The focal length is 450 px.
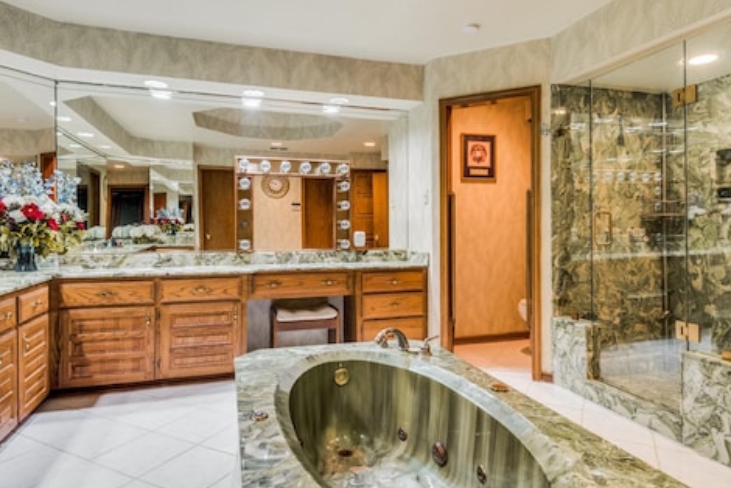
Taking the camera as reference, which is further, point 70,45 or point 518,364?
point 518,364

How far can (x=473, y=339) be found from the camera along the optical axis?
14.0 ft

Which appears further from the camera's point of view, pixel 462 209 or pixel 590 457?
pixel 462 209

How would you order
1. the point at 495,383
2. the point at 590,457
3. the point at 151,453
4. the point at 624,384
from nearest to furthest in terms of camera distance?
the point at 590,457 → the point at 495,383 → the point at 151,453 → the point at 624,384

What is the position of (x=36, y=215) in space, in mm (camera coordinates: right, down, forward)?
(-2076, -185, 2876)

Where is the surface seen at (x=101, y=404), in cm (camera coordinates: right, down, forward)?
(-163, 100, 286)

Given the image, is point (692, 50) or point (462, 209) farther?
point (462, 209)

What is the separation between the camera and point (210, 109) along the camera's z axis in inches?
140

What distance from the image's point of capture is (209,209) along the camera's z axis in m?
3.59

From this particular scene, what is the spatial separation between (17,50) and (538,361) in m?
3.94

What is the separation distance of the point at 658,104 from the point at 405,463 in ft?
9.56

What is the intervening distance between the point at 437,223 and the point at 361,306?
35.3 inches

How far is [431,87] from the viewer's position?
3.56 meters

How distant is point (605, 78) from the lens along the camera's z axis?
9.87 ft

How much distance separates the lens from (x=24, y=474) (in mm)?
2082

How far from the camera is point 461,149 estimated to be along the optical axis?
415 cm

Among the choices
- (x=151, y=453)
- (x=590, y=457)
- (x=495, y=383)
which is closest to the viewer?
(x=590, y=457)

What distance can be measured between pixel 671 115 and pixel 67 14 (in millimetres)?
4061

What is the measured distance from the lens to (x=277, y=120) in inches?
146

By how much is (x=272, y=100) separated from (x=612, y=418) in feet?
10.7

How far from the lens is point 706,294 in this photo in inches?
119

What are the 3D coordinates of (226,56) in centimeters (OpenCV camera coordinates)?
(-100, -135, 321)

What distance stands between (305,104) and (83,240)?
77.5 inches
